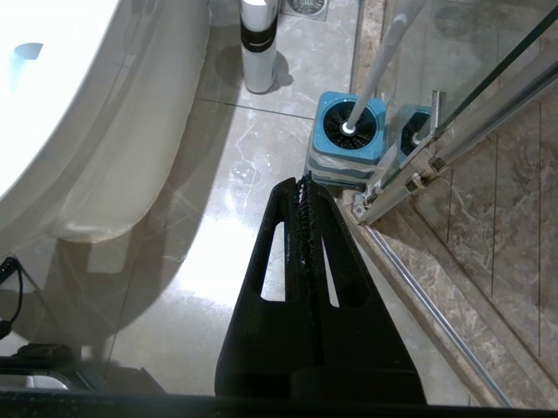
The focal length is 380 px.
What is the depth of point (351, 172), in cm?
55.6
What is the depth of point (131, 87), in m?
0.40
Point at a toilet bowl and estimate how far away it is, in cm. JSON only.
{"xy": [42, 87], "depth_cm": 29.4}
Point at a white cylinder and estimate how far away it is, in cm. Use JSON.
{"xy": [264, 58], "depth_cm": 62.4}
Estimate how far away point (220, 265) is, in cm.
65.0
